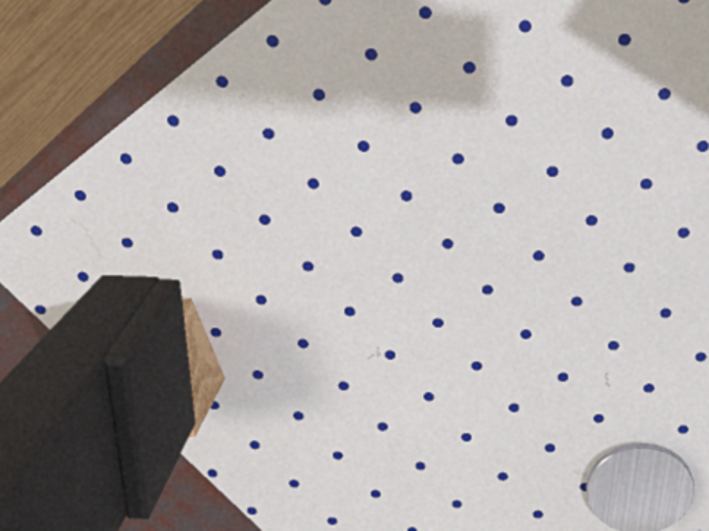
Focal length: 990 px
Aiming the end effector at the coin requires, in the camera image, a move down.
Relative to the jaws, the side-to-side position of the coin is 18 mm right.
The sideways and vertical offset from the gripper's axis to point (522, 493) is 9 mm left and 98 mm down.
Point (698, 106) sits 99 mm from the gripper's fingertips.
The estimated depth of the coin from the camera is 226 mm.
